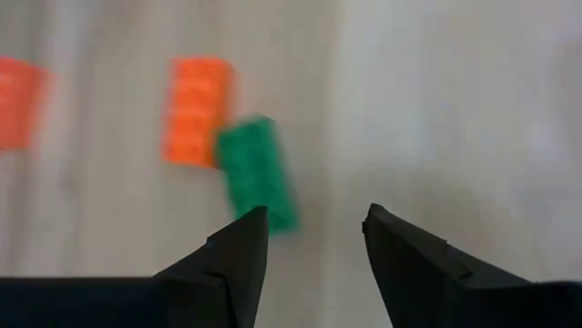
Q: If I rotate the picture 90 degrees clockwise, is the gripper above or below the orange block near (203, 74)?
A: Below.
Q: Suppose the image is a map with north at the top. Is the green block near (249, 159) north of the orange block near (203, 74)?
A: No.
